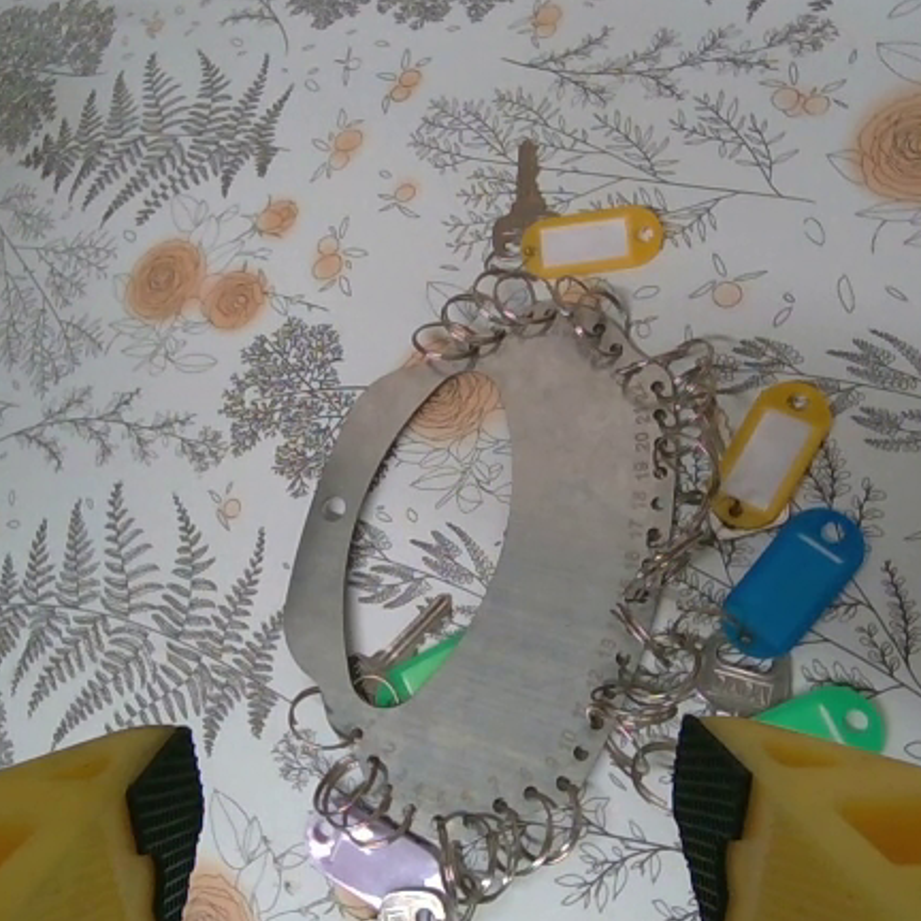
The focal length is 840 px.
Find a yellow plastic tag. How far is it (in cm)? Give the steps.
Pixel: (606, 239)
Edges: (522, 253), (664, 232)
Apparent size = sqrt((664 - 522)^2 + (253 - 232)^2) = 144 px
Actual size ≈ 4.9 cm
Distance from the camera = focal length * actual size / apparent size = 840 * 4.9 / 144 = 28.6 cm
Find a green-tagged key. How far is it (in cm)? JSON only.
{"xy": [830, 711], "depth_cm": 21.6}
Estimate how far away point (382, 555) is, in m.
0.281
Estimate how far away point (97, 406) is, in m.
0.350
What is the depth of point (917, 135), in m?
0.265
